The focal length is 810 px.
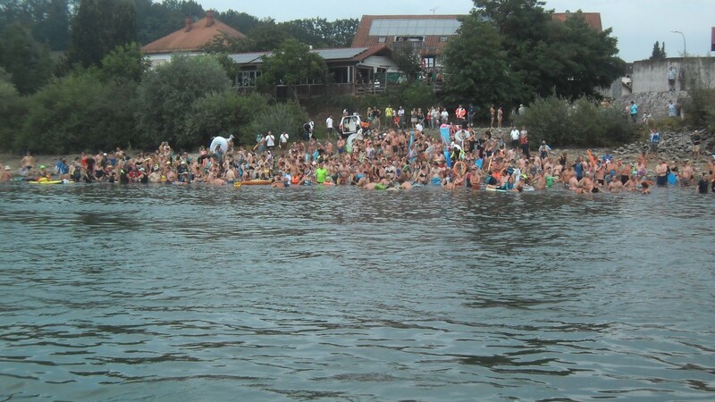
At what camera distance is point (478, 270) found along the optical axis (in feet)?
44.7

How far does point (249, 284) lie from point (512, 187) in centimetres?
1777

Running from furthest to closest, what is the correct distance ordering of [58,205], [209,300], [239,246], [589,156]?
[589,156]
[58,205]
[239,246]
[209,300]

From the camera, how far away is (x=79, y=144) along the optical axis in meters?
50.8

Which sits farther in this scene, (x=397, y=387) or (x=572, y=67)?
(x=572, y=67)

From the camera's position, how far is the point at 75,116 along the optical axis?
5041cm

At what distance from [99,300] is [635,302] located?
298 inches

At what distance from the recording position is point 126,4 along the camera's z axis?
7375cm

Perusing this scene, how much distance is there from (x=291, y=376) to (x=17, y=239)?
1137 centimetres

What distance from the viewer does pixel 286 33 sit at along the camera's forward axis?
7119cm

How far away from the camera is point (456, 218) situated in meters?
20.5

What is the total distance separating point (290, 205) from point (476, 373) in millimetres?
15907

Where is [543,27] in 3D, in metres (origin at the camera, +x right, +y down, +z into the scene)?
(11.62, -10.84, 50.44)

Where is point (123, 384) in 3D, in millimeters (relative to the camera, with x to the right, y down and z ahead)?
(-2346, 1844, 8117)

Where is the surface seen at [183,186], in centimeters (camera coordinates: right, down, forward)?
(-701, -59, 3262)

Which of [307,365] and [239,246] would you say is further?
[239,246]

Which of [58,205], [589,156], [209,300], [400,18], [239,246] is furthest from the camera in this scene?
[400,18]

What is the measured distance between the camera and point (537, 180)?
29.4 metres

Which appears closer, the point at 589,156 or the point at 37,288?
the point at 37,288

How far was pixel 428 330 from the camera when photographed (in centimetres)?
991

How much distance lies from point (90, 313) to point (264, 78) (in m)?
43.1

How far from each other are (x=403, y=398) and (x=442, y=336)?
2100 mm

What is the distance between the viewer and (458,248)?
15.8 meters
